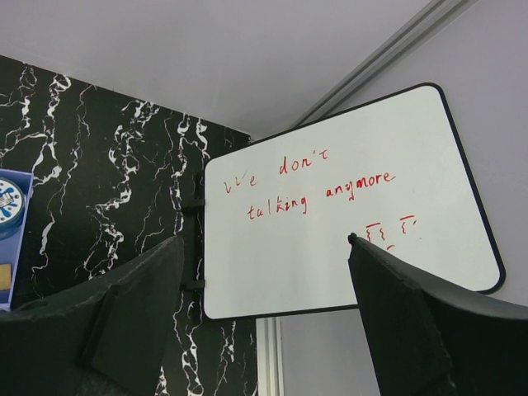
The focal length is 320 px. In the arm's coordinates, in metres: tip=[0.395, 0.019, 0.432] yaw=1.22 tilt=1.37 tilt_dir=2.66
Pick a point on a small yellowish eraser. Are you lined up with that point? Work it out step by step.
Small yellowish eraser: pixel (4, 267)
Where the gripper would land if it went straight down: (116, 325)
Error right in the image ≈ -0.149 m
Error up in the image ≈ 0.061 m
Image right, in the arm's axes = (cos(yaw), sin(yaw)) = (cos(1.22), sin(1.22)) = (0.344, 0.939)
Image up, in the arm's axes = (-sin(yaw), cos(yaw)) = (-0.939, 0.344)
Move = error right × image right + error up × image up = -0.149 × (0.344, 0.939) + 0.061 × (-0.939, 0.344) = (-0.109, -0.119) m
Goal = tip + move = (0.395, 0.019) + (-0.109, -0.119) = (0.286, -0.100) m
Distance to move = √((-0.109)² + (-0.119)²) = 0.161 m
Lined up (within 0.02 m)? 0.161 ≥ 0.02, so no
